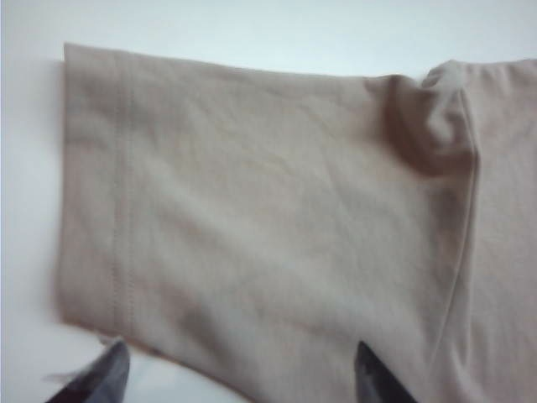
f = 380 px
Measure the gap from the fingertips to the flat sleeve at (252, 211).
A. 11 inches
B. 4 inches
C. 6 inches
B.

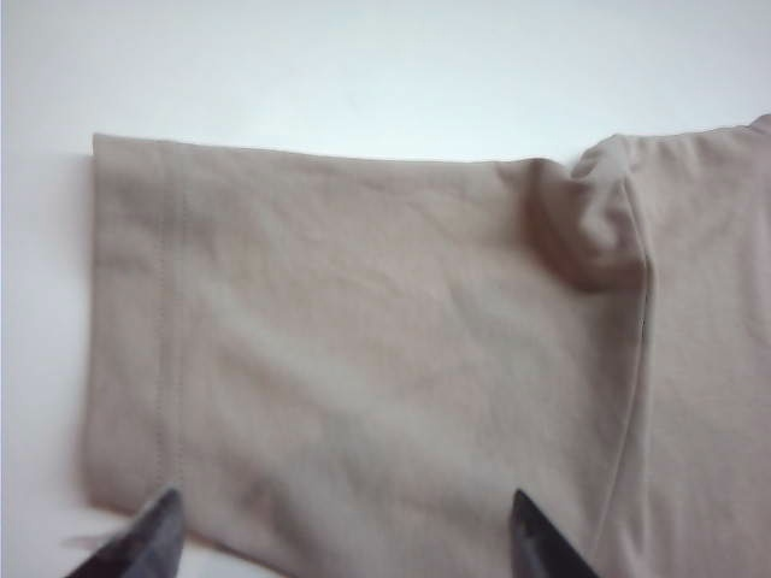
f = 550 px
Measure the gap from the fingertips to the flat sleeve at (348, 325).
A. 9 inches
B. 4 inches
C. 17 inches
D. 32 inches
B.

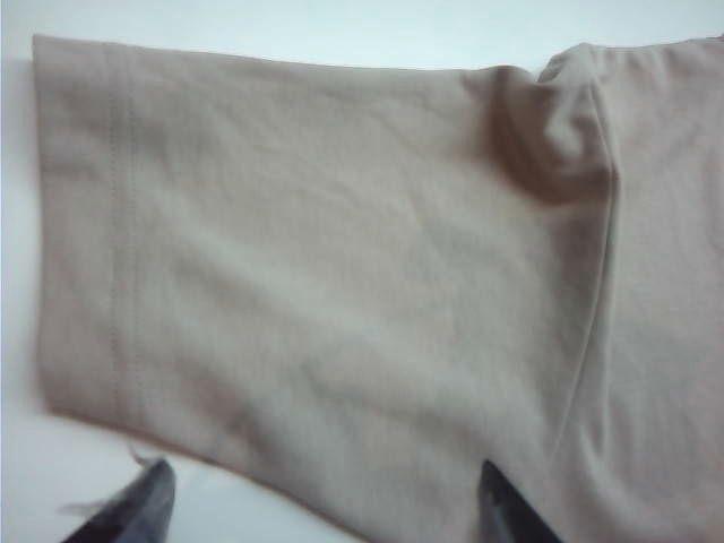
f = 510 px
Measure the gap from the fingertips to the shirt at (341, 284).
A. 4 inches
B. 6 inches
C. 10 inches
A.

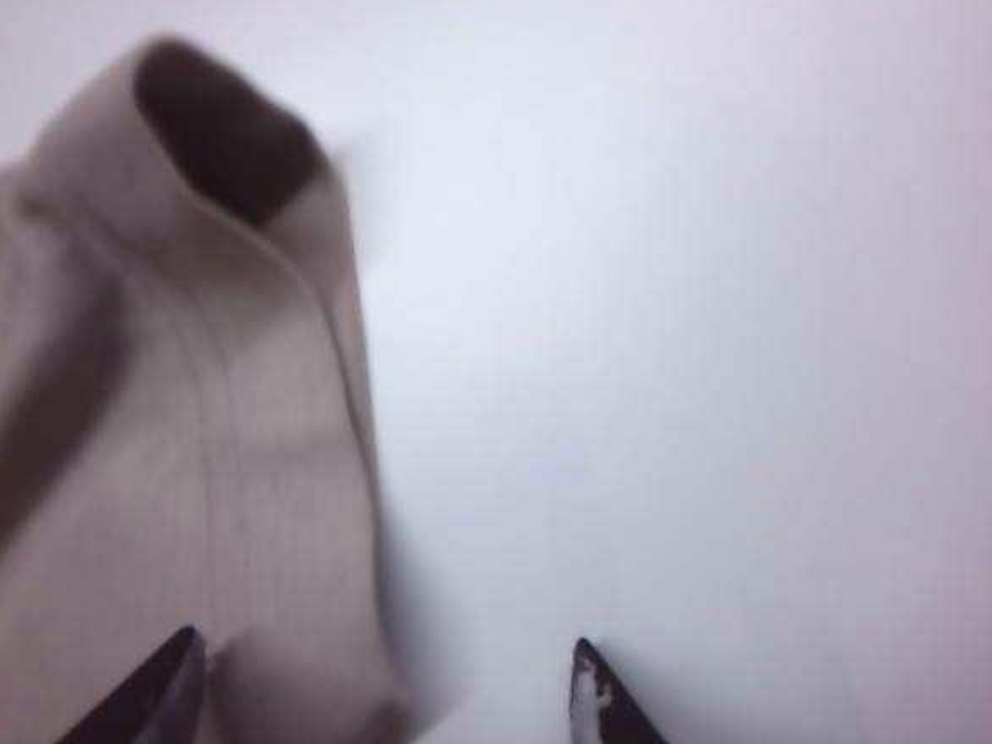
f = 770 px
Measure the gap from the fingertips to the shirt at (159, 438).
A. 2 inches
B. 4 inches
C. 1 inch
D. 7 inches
A.

